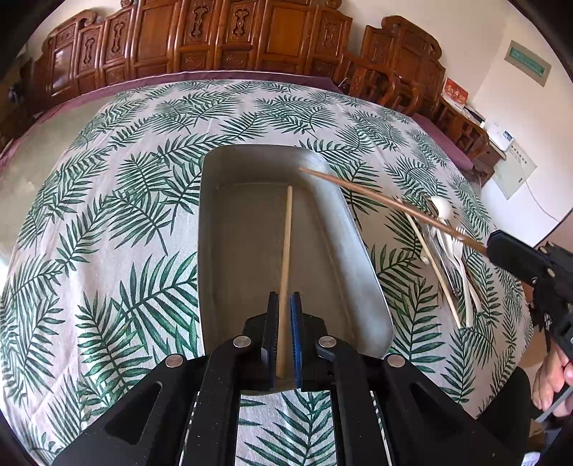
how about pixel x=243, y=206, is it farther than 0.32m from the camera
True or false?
false
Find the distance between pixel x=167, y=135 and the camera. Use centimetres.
27.5cm
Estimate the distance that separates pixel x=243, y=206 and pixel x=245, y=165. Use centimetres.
4.4cm
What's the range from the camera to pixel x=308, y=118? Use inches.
14.8in
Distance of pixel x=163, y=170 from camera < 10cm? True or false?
false
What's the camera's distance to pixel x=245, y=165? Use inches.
8.5in
